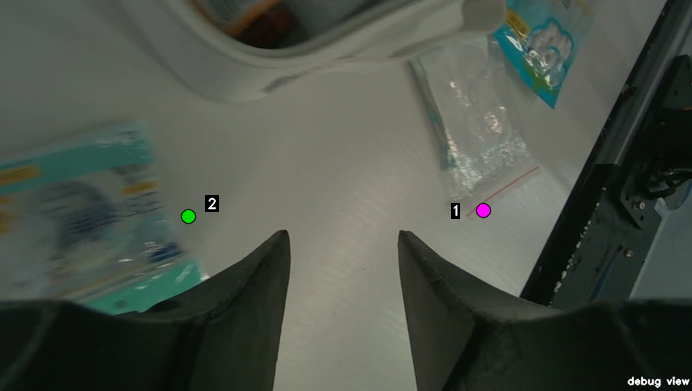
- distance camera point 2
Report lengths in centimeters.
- around 19.0 cm
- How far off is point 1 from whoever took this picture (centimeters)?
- around 28.7 cm
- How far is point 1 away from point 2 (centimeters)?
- around 21.9 cm
